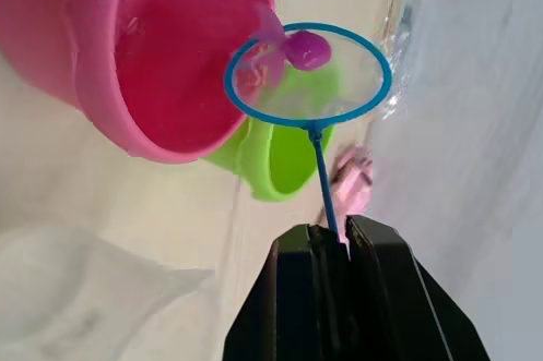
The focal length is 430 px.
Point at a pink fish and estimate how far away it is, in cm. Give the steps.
Location: (309, 49)
Edges: (266, 83), (294, 33)
Span in the image = sqrt((294 - 266)^2 + (83 - 33)^2) = 57 px
Actual span: about 3.0 cm
Depth = focal length * actual span / span in the image = 430 * 3.0 / 57 = 22.6 cm
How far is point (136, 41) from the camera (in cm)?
23.3
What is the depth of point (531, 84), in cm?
68.2
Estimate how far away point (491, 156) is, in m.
0.73
